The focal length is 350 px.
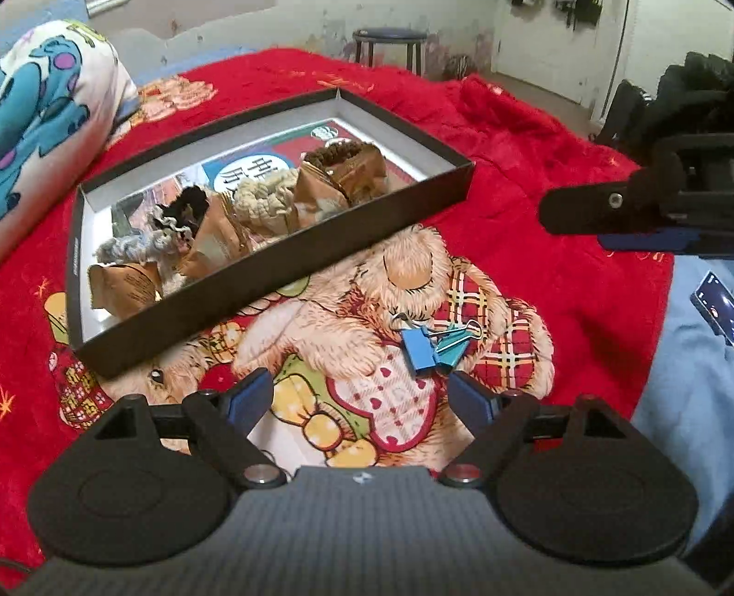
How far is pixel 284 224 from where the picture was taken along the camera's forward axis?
0.246 metres

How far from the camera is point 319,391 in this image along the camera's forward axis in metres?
0.181

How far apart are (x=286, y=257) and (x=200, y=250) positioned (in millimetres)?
59

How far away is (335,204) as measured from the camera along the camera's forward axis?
0.227 m

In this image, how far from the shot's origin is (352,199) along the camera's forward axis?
0.247 meters

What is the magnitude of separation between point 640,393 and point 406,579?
217mm

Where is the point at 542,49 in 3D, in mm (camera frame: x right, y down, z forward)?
(1393, -1953, 1925)

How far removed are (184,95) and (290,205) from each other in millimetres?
467

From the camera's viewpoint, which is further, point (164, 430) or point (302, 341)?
point (302, 341)

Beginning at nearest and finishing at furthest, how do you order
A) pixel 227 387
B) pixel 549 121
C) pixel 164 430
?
pixel 164 430 → pixel 227 387 → pixel 549 121

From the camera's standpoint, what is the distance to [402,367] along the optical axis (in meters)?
0.191

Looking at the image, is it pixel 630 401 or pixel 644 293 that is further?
pixel 644 293

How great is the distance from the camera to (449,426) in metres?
0.166

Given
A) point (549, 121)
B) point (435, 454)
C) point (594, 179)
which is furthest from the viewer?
point (549, 121)

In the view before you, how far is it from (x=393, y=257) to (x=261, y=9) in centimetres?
135.4

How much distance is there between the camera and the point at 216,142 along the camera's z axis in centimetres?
31.5

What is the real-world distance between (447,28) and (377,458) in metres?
2.475

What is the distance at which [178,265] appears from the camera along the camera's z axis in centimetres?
20.9

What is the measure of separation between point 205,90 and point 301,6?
1.019m

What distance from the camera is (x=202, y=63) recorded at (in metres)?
0.679

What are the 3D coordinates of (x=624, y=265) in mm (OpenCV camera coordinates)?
(216, -26, 229)

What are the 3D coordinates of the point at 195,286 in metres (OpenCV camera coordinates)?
(-0.097, -0.006, 0.178)

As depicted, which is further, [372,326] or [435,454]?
[372,326]
